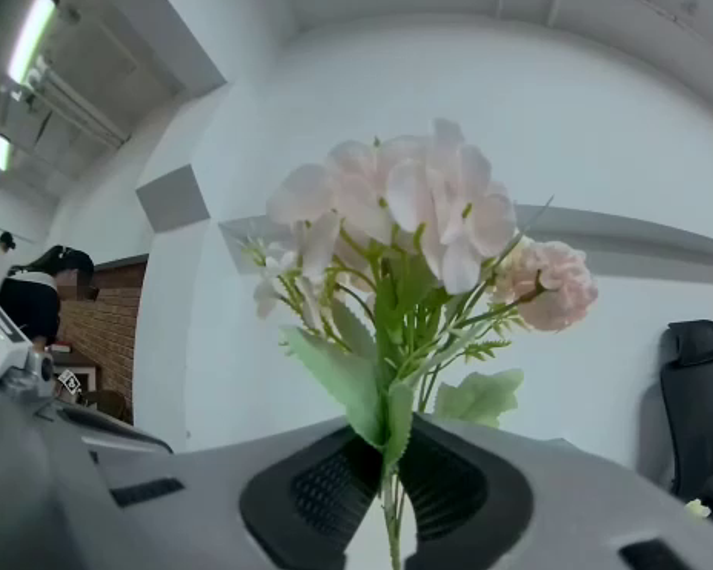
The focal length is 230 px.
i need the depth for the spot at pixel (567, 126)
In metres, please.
Roughly 0.570 metres
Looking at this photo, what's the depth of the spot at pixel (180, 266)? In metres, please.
Roughly 0.783 metres
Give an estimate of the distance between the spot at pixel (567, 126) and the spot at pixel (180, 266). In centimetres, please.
Roughly 154.4 centimetres
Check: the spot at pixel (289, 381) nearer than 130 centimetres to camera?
Yes
